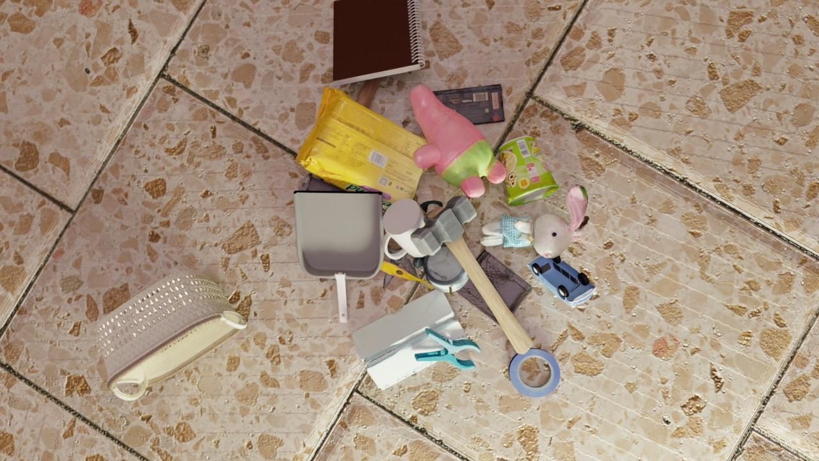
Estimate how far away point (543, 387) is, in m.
1.100
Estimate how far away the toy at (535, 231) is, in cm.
106.9
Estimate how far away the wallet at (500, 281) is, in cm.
111.6
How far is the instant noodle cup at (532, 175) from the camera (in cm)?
109.7
